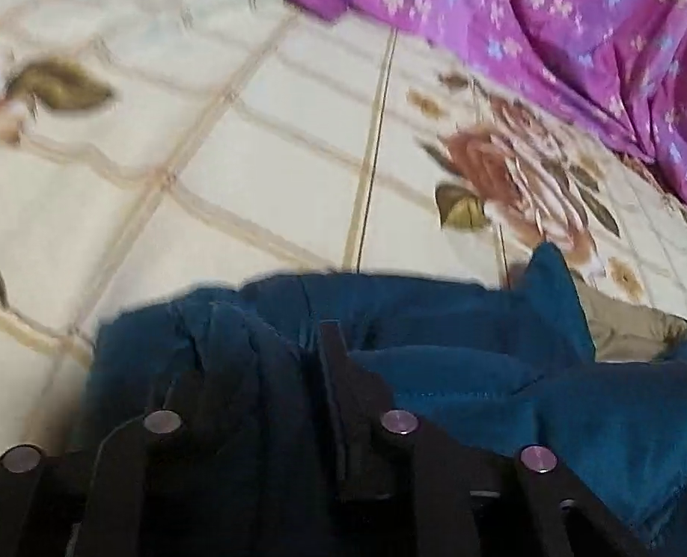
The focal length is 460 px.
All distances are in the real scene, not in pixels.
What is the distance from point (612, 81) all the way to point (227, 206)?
93.1 centimetres

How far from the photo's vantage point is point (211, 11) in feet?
1.143

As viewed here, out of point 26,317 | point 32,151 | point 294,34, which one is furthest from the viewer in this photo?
point 294,34

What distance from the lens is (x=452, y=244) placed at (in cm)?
29.1

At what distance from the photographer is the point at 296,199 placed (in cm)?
25.2

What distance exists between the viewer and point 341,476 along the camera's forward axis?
75 mm

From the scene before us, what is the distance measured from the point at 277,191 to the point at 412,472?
200 millimetres

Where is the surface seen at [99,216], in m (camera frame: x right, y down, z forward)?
(-0.110, -0.027, 0.188)

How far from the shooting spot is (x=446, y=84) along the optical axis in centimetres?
46.2

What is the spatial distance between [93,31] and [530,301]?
1.135 feet

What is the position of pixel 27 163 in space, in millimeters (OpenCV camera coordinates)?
(-156, -55, 185)

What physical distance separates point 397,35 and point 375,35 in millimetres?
48

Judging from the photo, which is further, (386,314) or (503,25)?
(503,25)

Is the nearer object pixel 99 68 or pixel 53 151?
pixel 53 151

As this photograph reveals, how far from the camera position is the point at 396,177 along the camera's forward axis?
0.309 meters

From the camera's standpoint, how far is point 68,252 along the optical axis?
6.73 inches

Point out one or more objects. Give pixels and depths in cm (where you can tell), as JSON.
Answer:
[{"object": "teal padded jacket", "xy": [564, 403]}, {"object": "bed", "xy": [205, 156], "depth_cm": 24.0}]

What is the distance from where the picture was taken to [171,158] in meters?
0.227
